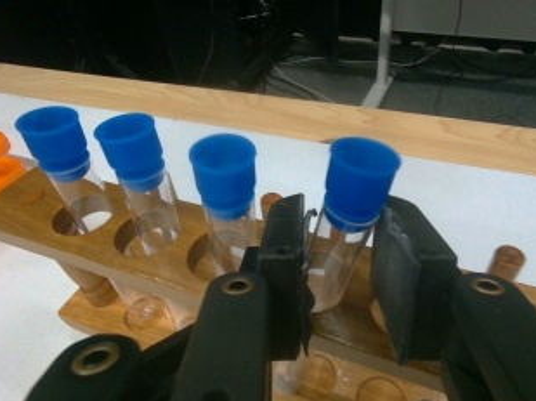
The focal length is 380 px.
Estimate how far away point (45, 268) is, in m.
0.23
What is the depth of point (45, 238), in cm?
13.1
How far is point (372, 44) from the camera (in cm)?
202.6
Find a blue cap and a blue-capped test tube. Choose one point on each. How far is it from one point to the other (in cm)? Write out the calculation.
Blue cap: at (222, 153), depth: about 7.9 cm
Blue-capped test tube: at (363, 160), depth: about 7.6 cm
Offset in the image plane: about 2.9 cm
Depth offset = 7.9 - 7.6 = 0.3 cm
Total distance = sqrt(offset in the image plane^2 + depth offset^2) = sqrt(2.9^2 + 0.3^2) = 2.9 cm
